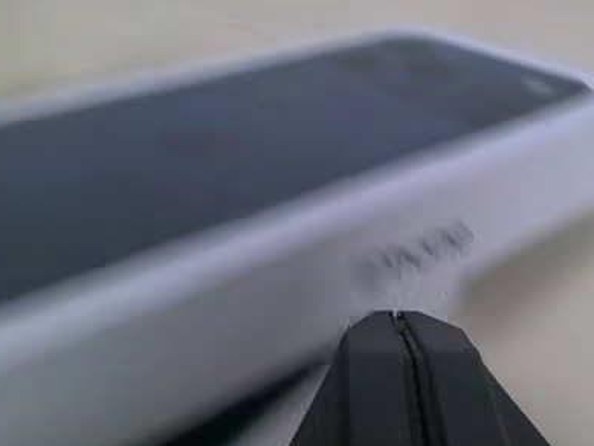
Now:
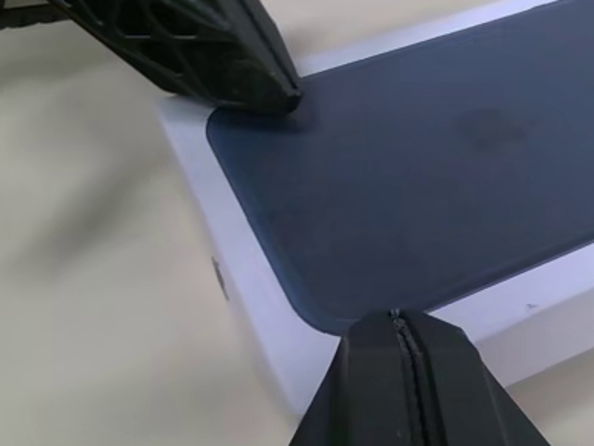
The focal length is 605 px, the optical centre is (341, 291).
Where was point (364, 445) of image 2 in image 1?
on the gripper
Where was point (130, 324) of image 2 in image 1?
out of view
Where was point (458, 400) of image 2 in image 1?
on the gripper
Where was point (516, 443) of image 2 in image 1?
on the gripper
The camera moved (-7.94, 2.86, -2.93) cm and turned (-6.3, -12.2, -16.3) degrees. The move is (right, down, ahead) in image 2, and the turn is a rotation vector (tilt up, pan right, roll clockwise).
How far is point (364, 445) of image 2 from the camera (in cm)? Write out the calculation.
In image 1: it moves with the camera, so can't triangulate
Depth ≈ 6.4 cm
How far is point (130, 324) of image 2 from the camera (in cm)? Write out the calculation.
In image 1: out of view, so can't triangulate
Depth ≈ 13.7 cm
